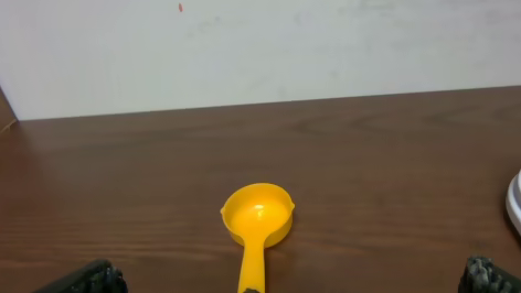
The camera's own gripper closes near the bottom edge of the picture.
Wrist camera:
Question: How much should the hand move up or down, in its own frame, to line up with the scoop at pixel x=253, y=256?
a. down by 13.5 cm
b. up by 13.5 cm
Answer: a

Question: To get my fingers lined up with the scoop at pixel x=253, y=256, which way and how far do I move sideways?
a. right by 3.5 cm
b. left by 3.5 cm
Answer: b

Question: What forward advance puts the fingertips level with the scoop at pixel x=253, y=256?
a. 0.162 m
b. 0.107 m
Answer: a

